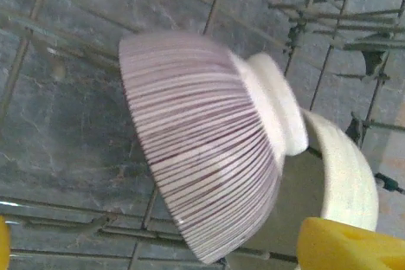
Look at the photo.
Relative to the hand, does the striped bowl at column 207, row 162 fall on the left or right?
right
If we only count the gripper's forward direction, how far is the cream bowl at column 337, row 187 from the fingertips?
about 0.070 meters
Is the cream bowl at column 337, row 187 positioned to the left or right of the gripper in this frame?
right
